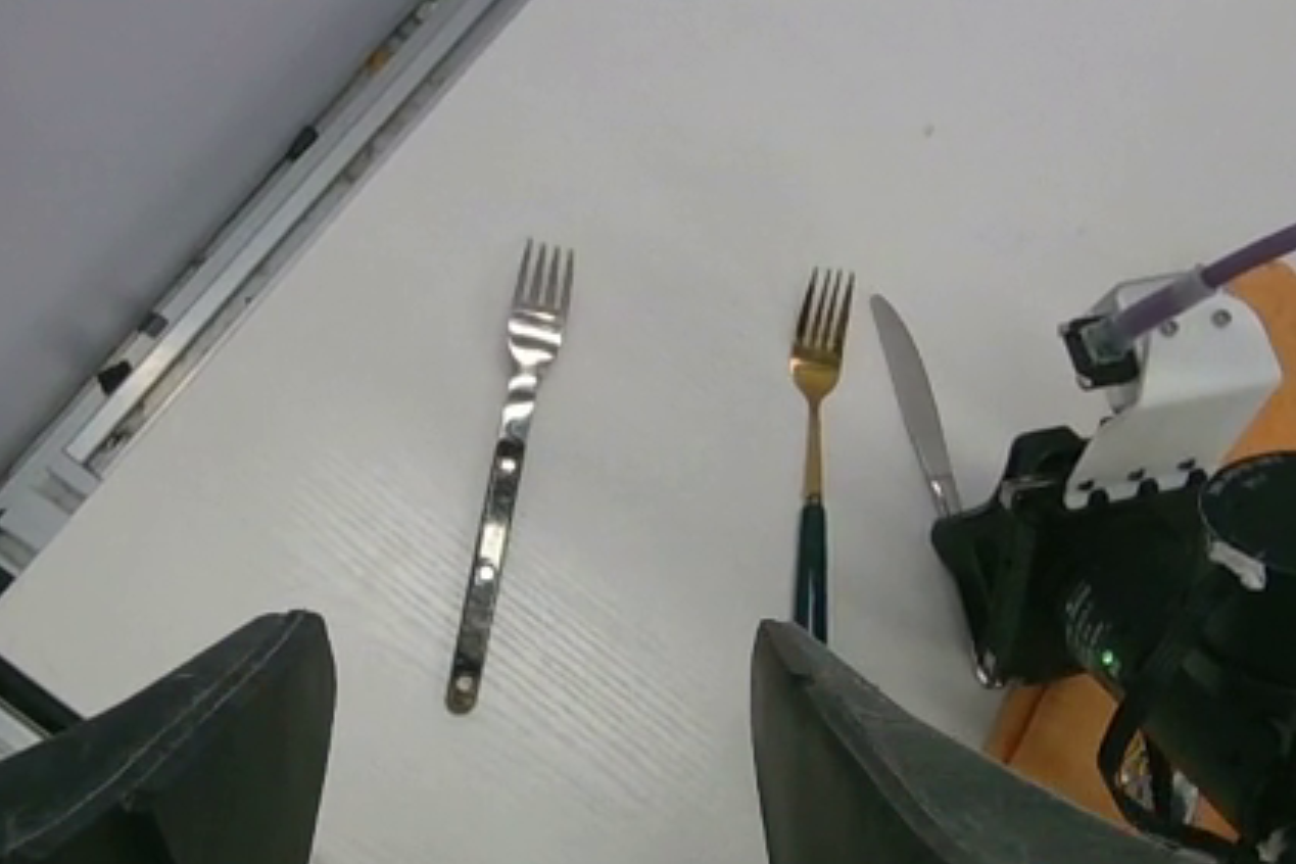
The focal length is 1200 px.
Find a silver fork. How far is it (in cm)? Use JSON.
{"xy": [537, 323], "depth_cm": 52.9}
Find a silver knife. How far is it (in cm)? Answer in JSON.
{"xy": [905, 356], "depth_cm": 56.0}
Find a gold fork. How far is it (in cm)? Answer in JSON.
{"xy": [828, 292], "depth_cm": 56.2}
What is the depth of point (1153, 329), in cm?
37.8
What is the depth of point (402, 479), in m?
0.512
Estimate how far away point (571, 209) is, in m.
0.554
